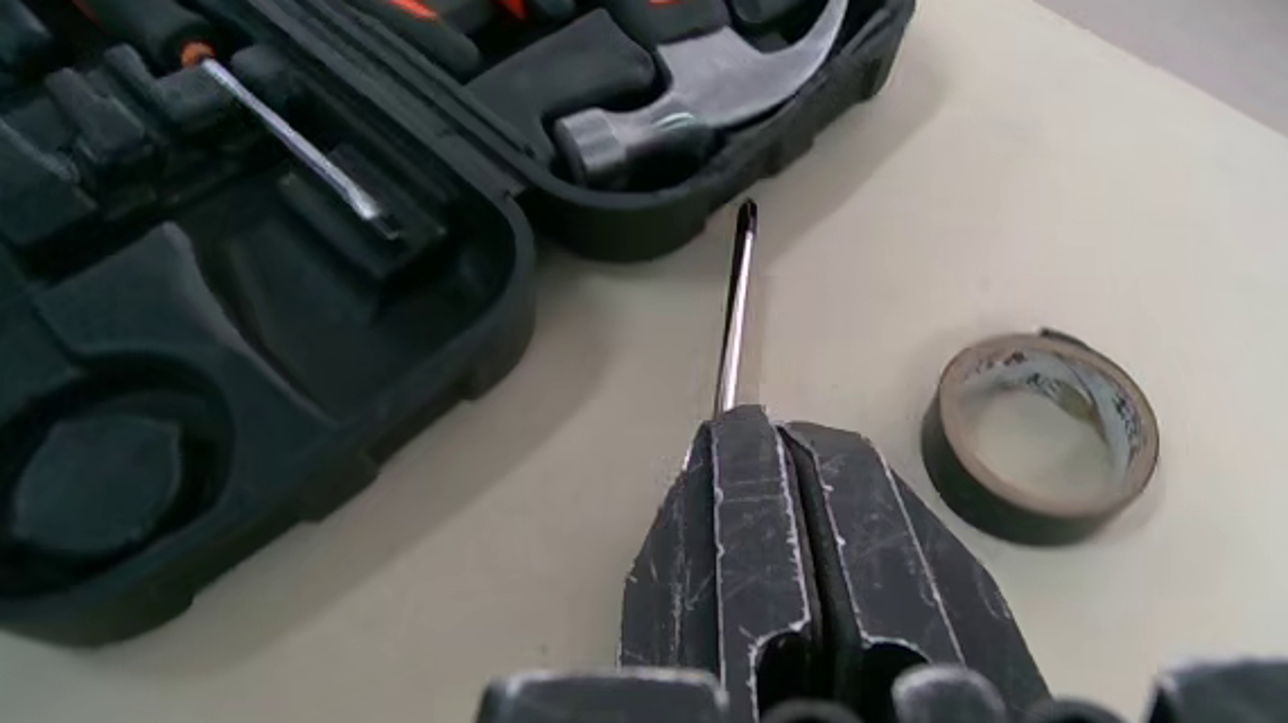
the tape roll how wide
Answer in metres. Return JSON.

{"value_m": 0.047}

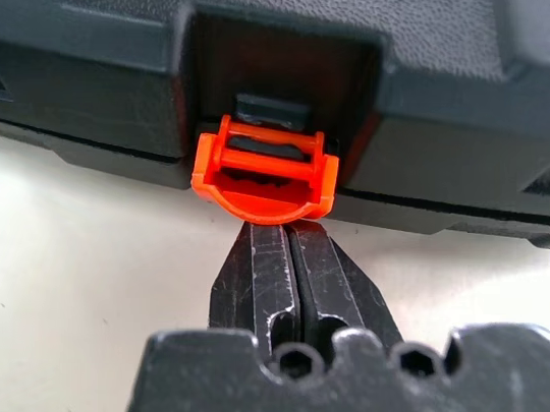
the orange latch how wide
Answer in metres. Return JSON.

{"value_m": 0.026}

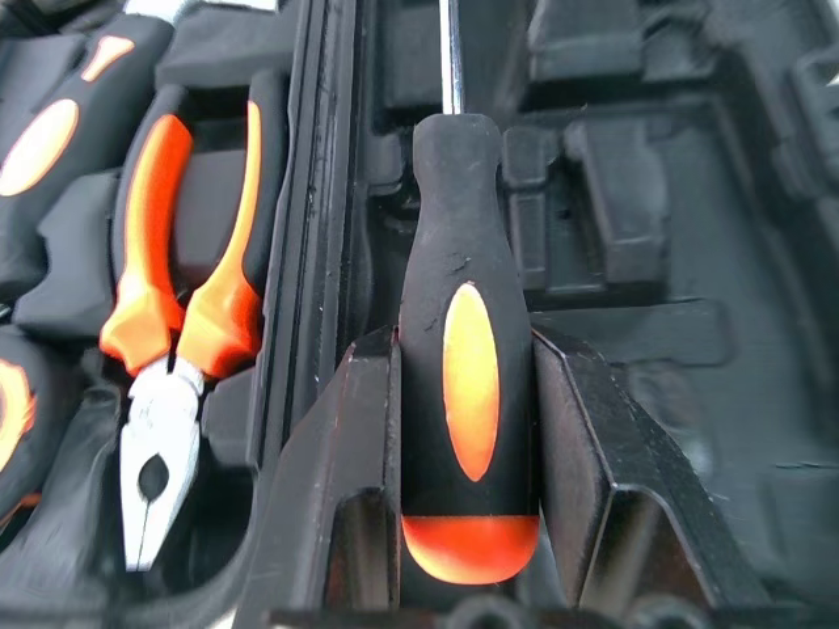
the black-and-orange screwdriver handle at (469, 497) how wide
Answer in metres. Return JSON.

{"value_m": 0.020}

